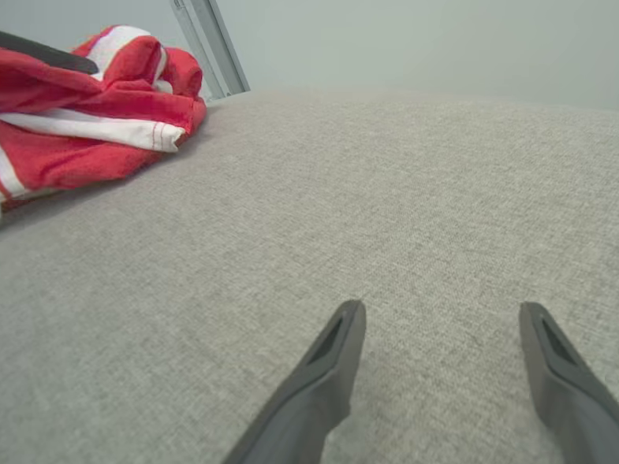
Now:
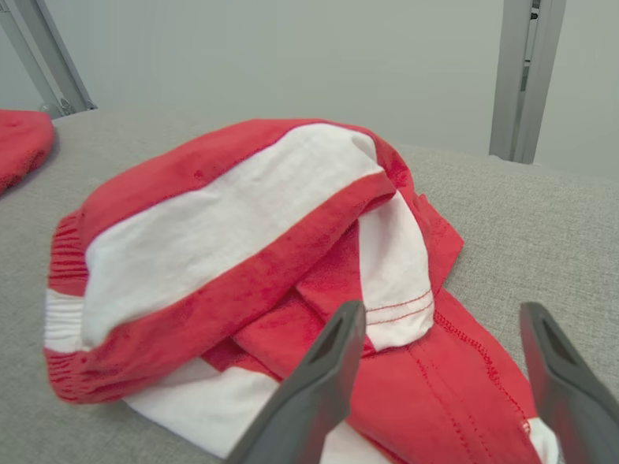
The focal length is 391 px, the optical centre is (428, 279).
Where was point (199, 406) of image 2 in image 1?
out of view
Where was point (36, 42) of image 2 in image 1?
[206, 35]
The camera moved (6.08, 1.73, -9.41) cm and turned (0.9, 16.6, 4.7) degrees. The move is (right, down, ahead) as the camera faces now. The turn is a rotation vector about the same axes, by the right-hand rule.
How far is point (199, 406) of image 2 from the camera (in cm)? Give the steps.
Same point in image 1: out of view, so can't triangulate
Estimated depth ≈ 13.9 cm
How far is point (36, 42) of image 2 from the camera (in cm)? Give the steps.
Same point in image 1: (206, 35)
Lens distortion: too large to triangulate
Estimated depth ≈ 78.4 cm
